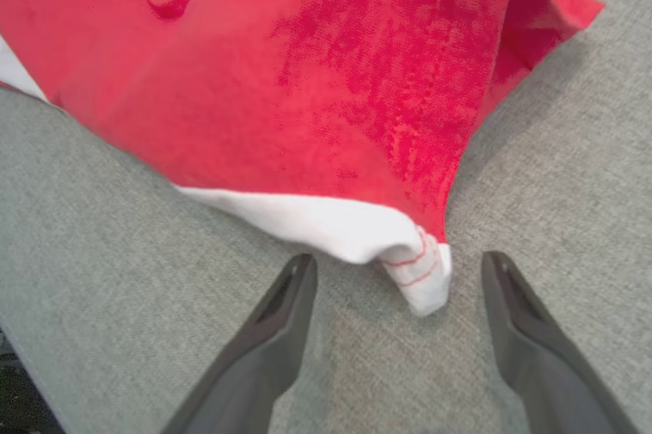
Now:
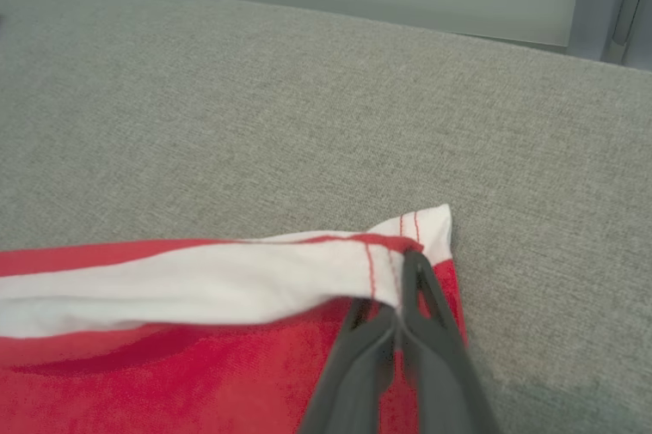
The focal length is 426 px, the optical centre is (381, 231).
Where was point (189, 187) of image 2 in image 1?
out of view
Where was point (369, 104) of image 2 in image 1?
out of view
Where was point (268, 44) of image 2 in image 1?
out of view
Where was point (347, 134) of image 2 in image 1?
out of view
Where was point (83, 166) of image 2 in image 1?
out of view
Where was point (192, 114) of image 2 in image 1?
out of view
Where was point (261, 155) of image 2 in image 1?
out of view
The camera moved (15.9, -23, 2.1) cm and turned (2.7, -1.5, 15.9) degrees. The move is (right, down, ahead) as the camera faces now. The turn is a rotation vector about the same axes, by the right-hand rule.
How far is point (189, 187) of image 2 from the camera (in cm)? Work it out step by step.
Match in image 1: out of view, so can't triangulate
Depth ≈ 19.1 cm
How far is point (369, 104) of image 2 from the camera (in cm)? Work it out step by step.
Match in image 1: out of view, so can't triangulate
Depth ≈ 19.6 cm
